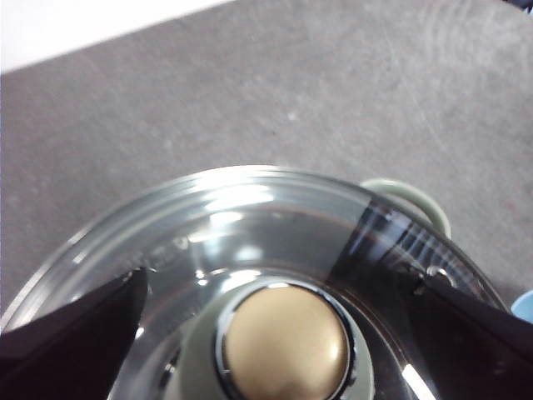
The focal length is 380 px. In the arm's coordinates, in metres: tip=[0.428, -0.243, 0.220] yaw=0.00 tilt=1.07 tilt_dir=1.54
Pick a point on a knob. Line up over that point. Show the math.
Knob: at (285, 343)
Where the gripper would land: (274, 300)
Error right in the image ~ 0.003 m
Error up in the image ~ -0.014 m
Image right, in the arm's axes = (cos(yaw), sin(yaw)) = (cos(0.00), sin(0.00)) = (1.000, 0.000)
Image up, in the arm's axes = (-sin(yaw), cos(yaw)) = (0.000, 1.000)
Move = error right * image right + error up * image up = 0.003 * (1.000, 0.000) + (-0.014) * (0.000, 1.000) = (0.003, -0.014) m
Target = tip + move = (0.428, -0.243) + (0.003, -0.014) = (0.431, -0.257) m
Distance to move = sqrt(0.003**2 + (-0.014)**2) = 0.014 m
Lined up before moving (within 0.02 m)? 0.014 < 0.02, so yes
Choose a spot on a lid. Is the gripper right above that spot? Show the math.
Lid: at (251, 209)
Where the gripper would land: (274, 300)
Error right in the image ~ -0.011 m
Error up in the image ~ 0.084 m
Image right, in the arm's axes = (cos(yaw), sin(yaw)) = (cos(0.00), sin(0.00)) = (1.000, 0.000)
Image up, in the arm's axes = (-sin(yaw), cos(yaw)) = (0.000, 1.000)
Move = error right * image right + error up * image up = -0.011 * (1.000, 0.000) + 0.084 * (0.000, 1.000) = (-0.011, 0.084) m
Target = tip + move = (0.428, -0.243) + (-0.011, 0.084) = (0.417, -0.159) m
Distance to move = sqrt((-0.011)**2 + 0.084**2) = 0.085 m
Lined up (within 0.02 m)? 0.085 >= 0.02, so no
